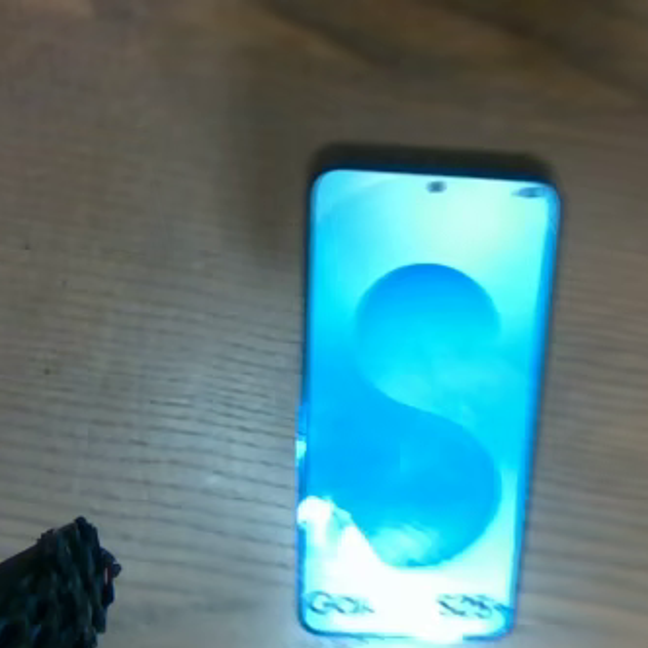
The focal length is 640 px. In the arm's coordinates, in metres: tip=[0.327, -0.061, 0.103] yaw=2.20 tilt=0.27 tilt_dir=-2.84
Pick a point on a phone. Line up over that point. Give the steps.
Phone: at (432, 391)
Where the gripper would land: (373, 392)
Offset right in the image: about 0.018 m
Offset up in the image: about 0.001 m
Image right, in the arm's axes = (cos(yaw), sin(yaw)) = (cos(2.20), sin(2.20)) = (-0.589, 0.808)
Image up, in the arm's axes = (-sin(yaw), cos(yaw)) = (-0.808, -0.589)
Move = offset right * image right + offset up * image up = 0.018 * (-0.589, 0.808) + 0.001 * (-0.808, -0.589) = (-0.011, 0.014) m
New position = tip + move = (0.327, -0.061) + (-0.011, 0.014) = (0.316, -0.047) m
Distance to move = sqrt((-0.011)^2 + 0.014^2) = 0.018 m
Lined up before the move (within 0.02 m)? 0.018 < 0.02, so yes
